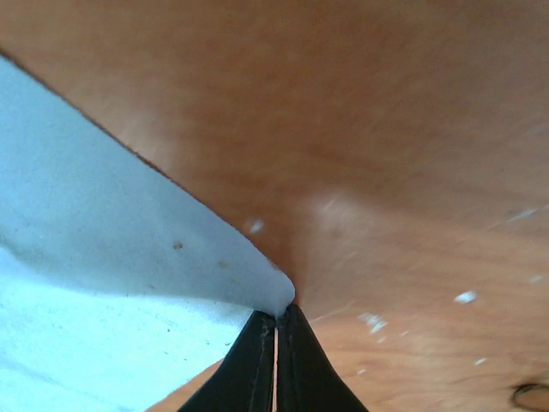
Input: What is the distance between pixel x=151, y=229 and pixel x=509, y=42, measured point to point? (Unit: m)
Output: 0.079
Input: Find the depth of pixel x=307, y=378. (Unit: m)
Output: 0.056
Input: What's the distance to pixel x=234, y=183 from the camera position? (Unit: m)
Output: 0.072
Input: How far back from the lens is pixel x=509, y=42? (Unit: m)
Output: 0.058
